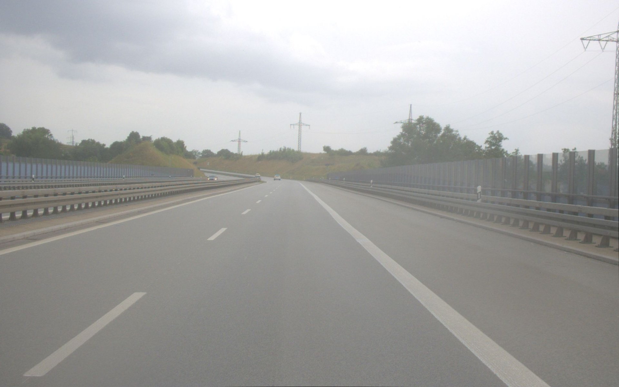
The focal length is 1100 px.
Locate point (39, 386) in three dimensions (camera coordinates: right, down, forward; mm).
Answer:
(-1923, 1405, 7936)

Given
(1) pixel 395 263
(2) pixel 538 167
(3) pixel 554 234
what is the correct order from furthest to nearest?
1. (2) pixel 538 167
2. (3) pixel 554 234
3. (1) pixel 395 263

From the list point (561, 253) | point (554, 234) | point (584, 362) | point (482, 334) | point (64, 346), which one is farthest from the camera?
point (554, 234)

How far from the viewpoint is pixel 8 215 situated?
92.5 feet

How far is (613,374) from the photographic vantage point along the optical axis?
8664 millimetres

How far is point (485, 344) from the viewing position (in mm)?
10118

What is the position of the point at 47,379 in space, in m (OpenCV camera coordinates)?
(-1.94, 1.41, 8.25)

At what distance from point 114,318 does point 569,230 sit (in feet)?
57.7

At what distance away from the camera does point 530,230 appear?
29.9 m

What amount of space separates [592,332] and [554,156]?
24.3 meters

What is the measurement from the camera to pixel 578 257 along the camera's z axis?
69.2 feet

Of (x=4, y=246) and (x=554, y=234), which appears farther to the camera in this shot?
(x=554, y=234)

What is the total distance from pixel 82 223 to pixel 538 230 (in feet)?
41.9

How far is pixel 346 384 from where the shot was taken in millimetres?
8183

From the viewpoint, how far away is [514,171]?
40611 mm

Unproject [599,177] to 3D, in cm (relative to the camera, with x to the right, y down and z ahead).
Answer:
(756, -31, 2857)

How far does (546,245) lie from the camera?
2458 cm

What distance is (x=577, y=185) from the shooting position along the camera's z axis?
3062 cm

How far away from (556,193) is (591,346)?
2405 cm

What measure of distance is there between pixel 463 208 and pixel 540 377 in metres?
36.2

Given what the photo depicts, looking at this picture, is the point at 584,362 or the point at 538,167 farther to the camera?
the point at 538,167

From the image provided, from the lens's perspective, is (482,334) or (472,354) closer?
(472,354)

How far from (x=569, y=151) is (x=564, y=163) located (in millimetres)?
358
